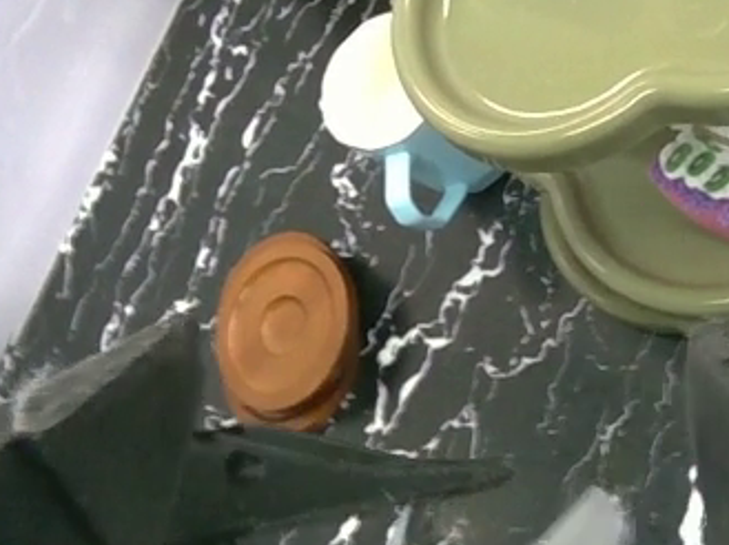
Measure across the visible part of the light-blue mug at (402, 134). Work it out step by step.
Actual span ≈ 11.5 cm
Edge pixels: (340, 47), (456, 209)
Span in the image = √((456 - 340)² + (209 - 47)²) = 199 px
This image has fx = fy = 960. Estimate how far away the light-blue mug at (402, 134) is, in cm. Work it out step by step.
Distance from the camera = focal length × actual span / span in the image = 960 × 11.5 / 199 = 55.5 cm
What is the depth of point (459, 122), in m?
0.31
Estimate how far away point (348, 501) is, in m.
0.23
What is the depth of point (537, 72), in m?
0.32
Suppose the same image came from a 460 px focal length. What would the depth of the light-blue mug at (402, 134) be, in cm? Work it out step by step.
Distance from the camera = focal length × actual span / span in the image = 460 × 11.5 / 199 = 26.6 cm
